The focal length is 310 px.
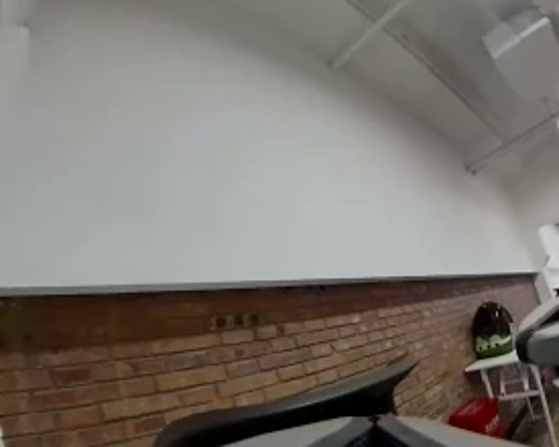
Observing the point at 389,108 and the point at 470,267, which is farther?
the point at 389,108

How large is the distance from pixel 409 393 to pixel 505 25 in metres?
2.81

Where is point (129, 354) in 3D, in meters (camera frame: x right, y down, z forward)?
(-0.508, 0.405, 0.954)

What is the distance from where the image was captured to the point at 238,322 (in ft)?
3.90

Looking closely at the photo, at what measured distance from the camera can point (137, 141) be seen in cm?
118.7

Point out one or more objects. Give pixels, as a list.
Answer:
- headrest (273, 427)

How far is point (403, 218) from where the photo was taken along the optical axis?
2000 mm

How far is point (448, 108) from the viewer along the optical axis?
2901 millimetres

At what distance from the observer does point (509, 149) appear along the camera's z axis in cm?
311.4

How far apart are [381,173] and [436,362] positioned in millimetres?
1374

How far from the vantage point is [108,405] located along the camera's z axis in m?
0.85

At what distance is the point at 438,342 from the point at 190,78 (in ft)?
7.00

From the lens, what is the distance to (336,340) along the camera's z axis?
1.38 meters

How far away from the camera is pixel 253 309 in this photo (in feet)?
4.08

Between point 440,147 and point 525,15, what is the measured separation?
1660 mm

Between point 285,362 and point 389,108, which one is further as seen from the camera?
point 389,108

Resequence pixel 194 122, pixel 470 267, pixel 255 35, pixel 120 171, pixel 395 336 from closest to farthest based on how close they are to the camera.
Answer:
pixel 120 171
pixel 194 122
pixel 395 336
pixel 255 35
pixel 470 267

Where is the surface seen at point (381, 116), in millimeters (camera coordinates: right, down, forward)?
(832, -945, 2505)
